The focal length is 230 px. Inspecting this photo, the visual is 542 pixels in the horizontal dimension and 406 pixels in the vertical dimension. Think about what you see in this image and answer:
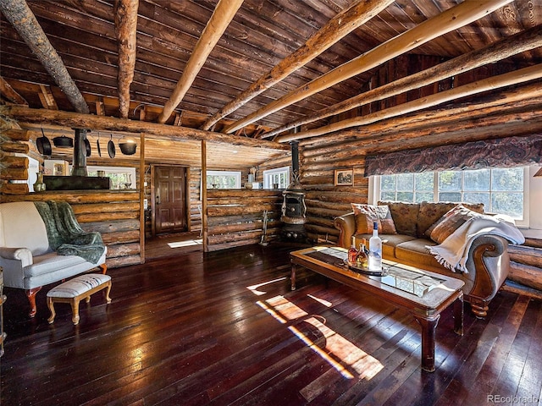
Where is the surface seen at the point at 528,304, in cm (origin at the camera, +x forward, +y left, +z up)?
(267, -299, -118)

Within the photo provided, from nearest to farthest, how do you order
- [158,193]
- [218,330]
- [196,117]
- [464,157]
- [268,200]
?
1. [218,330]
2. [464,157]
3. [196,117]
4. [268,200]
5. [158,193]

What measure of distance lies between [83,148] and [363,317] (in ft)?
16.2

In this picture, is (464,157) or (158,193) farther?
(158,193)

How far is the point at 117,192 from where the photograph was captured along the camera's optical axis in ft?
13.6

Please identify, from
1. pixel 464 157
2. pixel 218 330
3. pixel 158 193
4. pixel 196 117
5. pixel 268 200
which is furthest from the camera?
pixel 158 193

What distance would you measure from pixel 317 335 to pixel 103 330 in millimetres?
2045

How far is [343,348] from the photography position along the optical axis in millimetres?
1944

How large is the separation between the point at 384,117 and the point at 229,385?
13.2 feet

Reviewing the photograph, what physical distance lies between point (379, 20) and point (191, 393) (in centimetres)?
406

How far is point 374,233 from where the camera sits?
2.31m

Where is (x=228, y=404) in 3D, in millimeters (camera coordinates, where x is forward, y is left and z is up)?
(1440, 268, -1266)

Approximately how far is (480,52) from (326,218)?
3.88 m

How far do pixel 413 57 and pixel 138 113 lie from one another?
4.73m

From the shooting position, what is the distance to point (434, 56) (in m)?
3.34

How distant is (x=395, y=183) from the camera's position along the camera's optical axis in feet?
14.7

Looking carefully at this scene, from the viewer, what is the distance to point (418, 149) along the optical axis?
385 centimetres

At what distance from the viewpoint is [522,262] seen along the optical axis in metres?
2.98

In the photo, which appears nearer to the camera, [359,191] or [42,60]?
[42,60]

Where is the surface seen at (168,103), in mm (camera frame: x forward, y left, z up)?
(3537, 1571, 1532)

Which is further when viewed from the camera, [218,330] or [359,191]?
[359,191]

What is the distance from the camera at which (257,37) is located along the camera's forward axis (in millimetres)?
2830

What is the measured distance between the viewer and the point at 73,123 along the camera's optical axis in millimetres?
3650
